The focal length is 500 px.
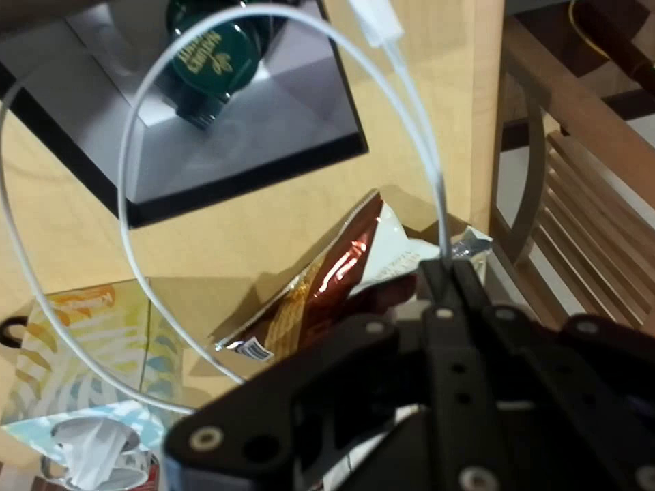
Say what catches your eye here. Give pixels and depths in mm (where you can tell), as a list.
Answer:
- green-capped bottle [216,58]: 228 mm
- shiny snack bag [335,272]: 477 mm
- white cable [123,171]

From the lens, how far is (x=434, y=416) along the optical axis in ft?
0.27

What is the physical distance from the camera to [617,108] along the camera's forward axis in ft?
4.36

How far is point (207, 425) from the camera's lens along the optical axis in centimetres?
9.0

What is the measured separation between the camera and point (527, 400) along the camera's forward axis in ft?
0.33

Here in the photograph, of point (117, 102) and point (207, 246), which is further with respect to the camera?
point (207, 246)

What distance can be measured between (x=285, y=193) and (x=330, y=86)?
13.6cm

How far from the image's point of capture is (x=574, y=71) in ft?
4.16

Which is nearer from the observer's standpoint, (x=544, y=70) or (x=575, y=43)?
(x=544, y=70)

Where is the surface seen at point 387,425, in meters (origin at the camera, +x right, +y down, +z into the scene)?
(0.015, 0.045, 0.123)

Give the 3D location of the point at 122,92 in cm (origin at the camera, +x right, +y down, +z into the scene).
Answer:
(-13.9, -10.4, 35.1)

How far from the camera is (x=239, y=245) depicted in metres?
0.49

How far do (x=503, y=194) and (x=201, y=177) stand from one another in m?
1.00

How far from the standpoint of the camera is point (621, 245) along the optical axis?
2.139 ft

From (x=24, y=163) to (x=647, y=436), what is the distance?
0.43 m

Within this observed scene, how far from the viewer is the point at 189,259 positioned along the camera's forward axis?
497mm

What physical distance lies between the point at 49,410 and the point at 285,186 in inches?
10.53
